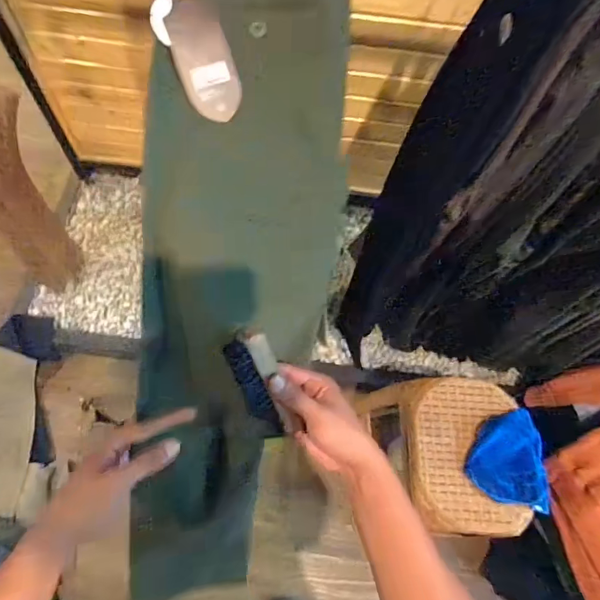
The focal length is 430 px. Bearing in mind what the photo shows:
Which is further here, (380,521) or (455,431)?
(455,431)

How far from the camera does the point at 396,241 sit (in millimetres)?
1028

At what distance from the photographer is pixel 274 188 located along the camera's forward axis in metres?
0.593

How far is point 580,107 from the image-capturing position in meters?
0.551

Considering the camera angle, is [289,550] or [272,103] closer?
[272,103]

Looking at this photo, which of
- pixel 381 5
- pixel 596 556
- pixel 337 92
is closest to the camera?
pixel 337 92

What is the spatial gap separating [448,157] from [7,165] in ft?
3.137

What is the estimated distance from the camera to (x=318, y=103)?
542 mm

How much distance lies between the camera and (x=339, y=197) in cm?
58.1

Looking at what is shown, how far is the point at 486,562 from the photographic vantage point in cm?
129.0

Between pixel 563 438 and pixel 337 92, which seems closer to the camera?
pixel 337 92

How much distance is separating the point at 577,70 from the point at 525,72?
2.17 inches

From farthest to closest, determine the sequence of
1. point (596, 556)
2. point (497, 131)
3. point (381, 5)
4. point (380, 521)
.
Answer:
point (381, 5) → point (596, 556) → point (497, 131) → point (380, 521)

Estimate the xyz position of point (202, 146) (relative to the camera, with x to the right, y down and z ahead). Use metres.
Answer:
(-0.134, -0.208, 0.570)

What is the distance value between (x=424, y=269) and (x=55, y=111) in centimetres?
115.4

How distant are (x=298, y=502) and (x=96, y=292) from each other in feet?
2.964

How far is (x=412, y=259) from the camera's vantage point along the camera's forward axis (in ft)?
3.203

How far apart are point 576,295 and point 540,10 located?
628 millimetres

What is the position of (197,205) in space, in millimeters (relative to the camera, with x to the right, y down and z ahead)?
(-145, -132, 590)

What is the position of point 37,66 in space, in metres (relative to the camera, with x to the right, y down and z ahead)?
(-0.707, -0.628, 1.104)

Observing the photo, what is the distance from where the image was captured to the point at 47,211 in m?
1.138

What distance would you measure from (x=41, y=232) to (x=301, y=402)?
1038 mm

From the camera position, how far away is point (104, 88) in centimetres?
120.4
